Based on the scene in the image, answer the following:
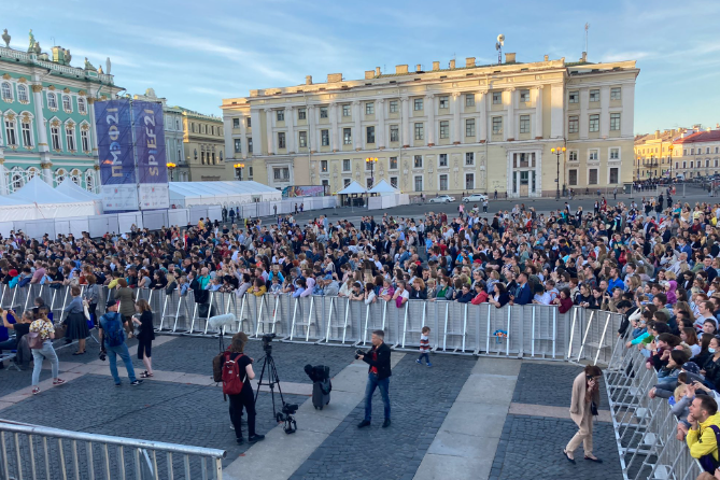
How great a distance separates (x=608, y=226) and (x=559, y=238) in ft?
29.9

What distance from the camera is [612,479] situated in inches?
246

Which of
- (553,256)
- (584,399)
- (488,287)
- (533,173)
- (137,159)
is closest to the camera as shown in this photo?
(584,399)

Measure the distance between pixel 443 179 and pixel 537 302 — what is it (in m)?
64.6

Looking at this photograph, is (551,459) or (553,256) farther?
(553,256)

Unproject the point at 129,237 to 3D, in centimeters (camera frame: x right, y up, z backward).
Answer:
(-1120, 13, -2533)

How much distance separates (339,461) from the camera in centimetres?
689

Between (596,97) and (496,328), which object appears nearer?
(496,328)

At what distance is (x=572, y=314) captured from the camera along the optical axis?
411 inches

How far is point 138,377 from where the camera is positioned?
10213 millimetres

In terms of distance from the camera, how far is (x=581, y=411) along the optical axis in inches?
257

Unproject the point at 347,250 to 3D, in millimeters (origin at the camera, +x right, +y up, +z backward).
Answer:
(-444, -351, -17933)

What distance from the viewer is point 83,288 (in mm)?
14243

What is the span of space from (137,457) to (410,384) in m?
5.61

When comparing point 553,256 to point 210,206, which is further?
point 210,206

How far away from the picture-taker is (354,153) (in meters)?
77.1

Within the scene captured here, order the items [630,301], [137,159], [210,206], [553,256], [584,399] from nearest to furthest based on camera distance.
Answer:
[584,399], [630,301], [553,256], [137,159], [210,206]

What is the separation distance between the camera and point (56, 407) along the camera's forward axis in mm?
8816

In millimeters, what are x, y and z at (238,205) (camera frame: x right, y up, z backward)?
(-11143, 3205, -47812)

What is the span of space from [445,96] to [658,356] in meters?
68.9

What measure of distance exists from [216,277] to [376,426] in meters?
7.54

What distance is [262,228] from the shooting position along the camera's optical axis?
92.4 ft

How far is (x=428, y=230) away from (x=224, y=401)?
16872 mm
